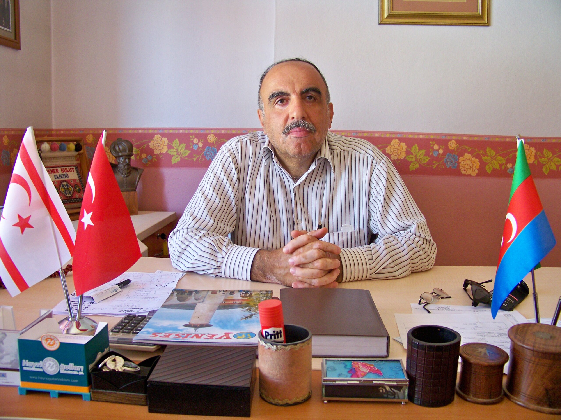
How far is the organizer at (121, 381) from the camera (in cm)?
75.9
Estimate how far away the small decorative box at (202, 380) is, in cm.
69.2
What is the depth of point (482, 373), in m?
0.674
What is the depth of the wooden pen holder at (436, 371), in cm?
75.1
